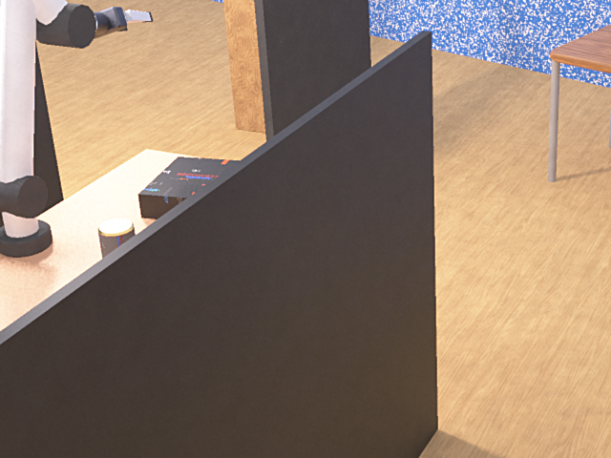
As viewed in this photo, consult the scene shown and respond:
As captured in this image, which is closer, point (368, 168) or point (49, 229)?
point (368, 168)

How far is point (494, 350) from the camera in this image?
292.4 centimetres

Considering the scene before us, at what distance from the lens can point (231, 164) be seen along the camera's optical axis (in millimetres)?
2425

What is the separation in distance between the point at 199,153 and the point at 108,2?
2.502 meters

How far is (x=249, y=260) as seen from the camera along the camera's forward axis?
1714 mm

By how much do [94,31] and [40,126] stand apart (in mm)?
658

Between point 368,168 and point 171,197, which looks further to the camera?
point 171,197

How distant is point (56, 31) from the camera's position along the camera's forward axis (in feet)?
7.034

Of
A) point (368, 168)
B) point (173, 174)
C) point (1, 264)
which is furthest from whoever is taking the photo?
point (173, 174)

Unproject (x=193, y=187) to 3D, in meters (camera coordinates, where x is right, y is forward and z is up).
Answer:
(-0.233, 2.328, 0.086)

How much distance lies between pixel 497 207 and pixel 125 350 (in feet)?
7.880

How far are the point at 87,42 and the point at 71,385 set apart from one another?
993 millimetres

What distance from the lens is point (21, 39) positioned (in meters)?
2.116

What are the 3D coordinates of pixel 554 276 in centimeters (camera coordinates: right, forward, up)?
(72.3, 325.5, -13.7)

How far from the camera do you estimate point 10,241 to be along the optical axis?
2.201 meters

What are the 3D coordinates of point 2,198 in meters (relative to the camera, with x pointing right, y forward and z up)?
(-0.588, 2.172, 0.058)

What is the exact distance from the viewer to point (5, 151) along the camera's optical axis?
7.092 feet

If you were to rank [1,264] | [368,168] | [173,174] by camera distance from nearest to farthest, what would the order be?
1. [368,168]
2. [1,264]
3. [173,174]

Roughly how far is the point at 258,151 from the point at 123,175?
0.913 meters

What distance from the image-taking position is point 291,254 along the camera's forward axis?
72.22 inches

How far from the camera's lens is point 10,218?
2.199 m

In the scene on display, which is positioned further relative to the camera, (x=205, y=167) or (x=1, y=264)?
(x=205, y=167)

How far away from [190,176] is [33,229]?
0.350m
